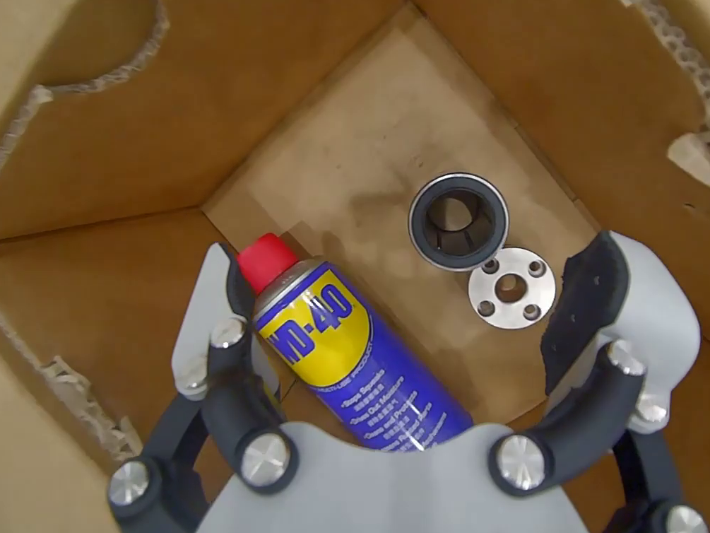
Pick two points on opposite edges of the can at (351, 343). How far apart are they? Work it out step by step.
Real size: about 6.0 cm
Endpoints: (307, 384), (381, 317)
Apparent size = sqrt((381 - 307)^2 + (384 - 317)^2) = 100 px
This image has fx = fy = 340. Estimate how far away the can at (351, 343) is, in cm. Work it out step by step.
Depth = focal length * real size / apparent size = 340 * 6.0 / 100 = 20.4 cm
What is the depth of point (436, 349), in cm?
25.9
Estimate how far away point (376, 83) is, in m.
0.23
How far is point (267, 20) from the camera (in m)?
0.15
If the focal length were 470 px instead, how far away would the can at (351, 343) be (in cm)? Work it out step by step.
Depth = focal length * real size / apparent size = 470 * 6.0 / 100 = 28.2 cm
